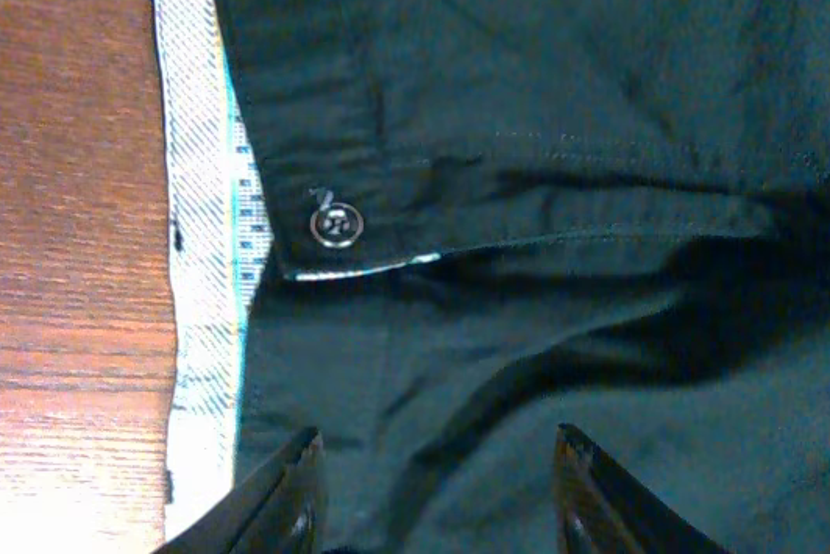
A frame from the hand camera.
Q1. Need to align with the black cloth at (651, 158): what's my horizontal and vertical correction in centimetres? Answer in JSON. Positive means right and up.
A1. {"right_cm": 7.9, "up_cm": 2.8}

Q2. Determine the axial distance between the fingertips and the black cloth at (651, 158). Use centimetres. Answer in JSON.
A2. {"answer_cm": 12.1}

